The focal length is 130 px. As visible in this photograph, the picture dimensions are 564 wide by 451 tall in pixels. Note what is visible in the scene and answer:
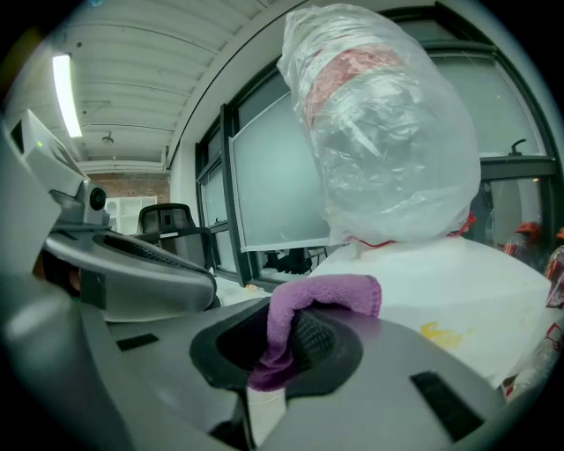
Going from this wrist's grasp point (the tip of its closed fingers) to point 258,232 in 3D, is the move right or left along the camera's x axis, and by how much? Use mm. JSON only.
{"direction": "left", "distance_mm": 194}

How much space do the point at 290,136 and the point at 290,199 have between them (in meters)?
0.479

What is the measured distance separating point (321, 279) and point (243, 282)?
135.4 cm

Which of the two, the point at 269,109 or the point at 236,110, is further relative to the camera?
the point at 236,110

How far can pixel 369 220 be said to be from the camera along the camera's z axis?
136mm

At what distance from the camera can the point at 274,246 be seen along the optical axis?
1066 millimetres

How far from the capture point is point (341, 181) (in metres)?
0.138

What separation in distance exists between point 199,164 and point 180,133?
629 millimetres

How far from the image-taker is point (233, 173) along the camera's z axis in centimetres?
128.6

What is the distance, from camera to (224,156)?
1243 millimetres

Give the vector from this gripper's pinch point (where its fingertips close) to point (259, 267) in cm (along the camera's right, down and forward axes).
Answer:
(-22.2, 32.6, 126.2)

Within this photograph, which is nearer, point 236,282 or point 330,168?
point 330,168

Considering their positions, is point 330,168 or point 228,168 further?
point 228,168

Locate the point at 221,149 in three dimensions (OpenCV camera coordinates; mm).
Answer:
(-652, -900, 1254)

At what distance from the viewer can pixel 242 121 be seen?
4.141 feet

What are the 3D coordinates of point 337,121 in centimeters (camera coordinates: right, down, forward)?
(6.2, -12.4, 11.8)

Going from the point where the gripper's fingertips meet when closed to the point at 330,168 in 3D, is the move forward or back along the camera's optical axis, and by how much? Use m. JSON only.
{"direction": "forward", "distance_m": 0.041}

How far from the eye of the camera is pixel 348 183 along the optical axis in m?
0.131

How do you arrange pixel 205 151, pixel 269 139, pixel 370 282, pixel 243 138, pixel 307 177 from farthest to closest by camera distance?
pixel 205 151 → pixel 243 138 → pixel 269 139 → pixel 307 177 → pixel 370 282

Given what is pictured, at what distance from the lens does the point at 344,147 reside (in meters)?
0.125

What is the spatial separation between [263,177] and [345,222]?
103.8cm

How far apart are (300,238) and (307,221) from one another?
0.125 meters

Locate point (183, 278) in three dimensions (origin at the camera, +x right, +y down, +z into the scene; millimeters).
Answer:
(-51, 25, 59)

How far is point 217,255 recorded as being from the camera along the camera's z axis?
75.72 inches

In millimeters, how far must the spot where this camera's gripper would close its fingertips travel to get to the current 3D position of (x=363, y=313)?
70

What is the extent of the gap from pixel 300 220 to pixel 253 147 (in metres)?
0.831

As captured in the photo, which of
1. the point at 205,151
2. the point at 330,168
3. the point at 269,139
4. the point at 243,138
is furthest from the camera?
the point at 205,151
